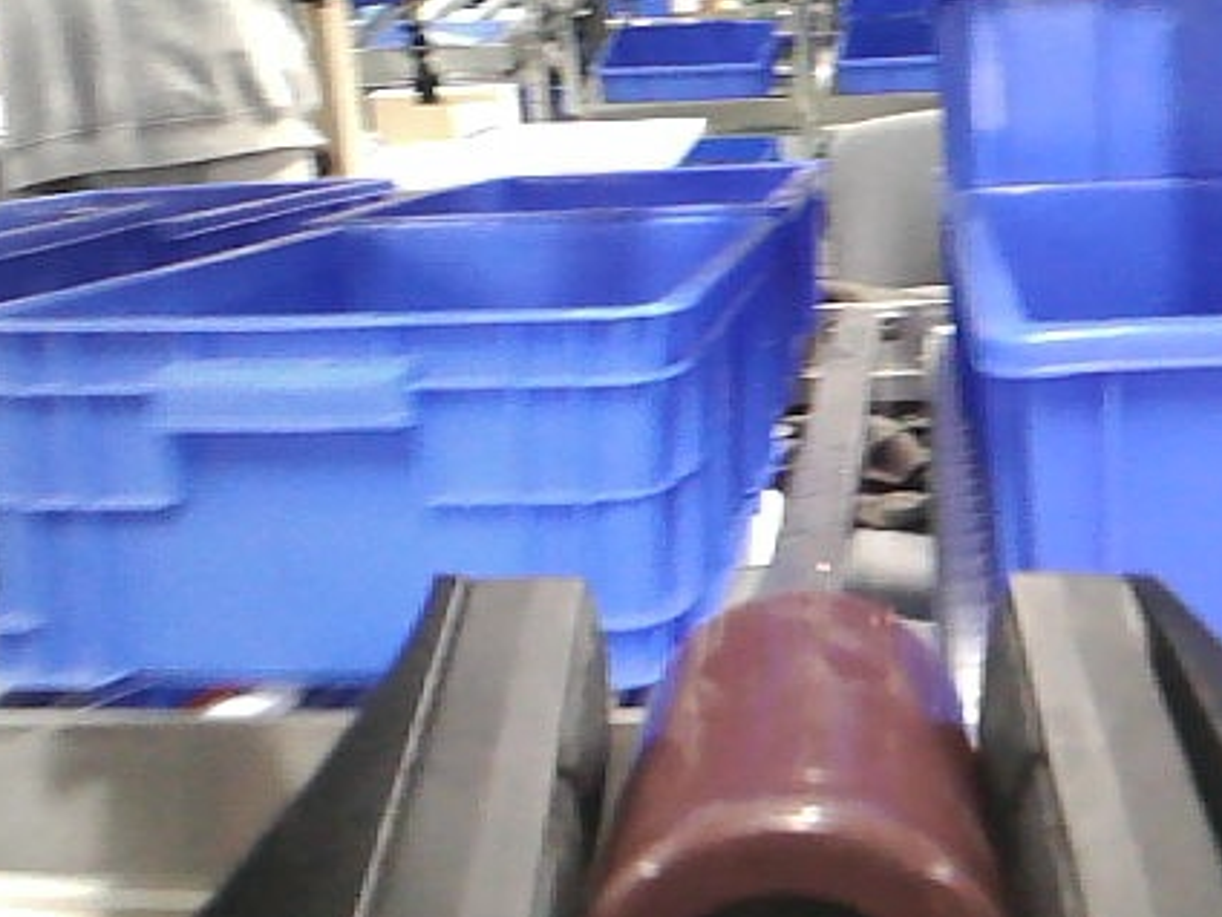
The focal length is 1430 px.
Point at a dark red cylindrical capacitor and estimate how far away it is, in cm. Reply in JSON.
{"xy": [811, 800], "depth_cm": 9.5}
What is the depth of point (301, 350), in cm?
58.6
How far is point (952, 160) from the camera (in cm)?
95.4
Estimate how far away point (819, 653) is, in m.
0.12
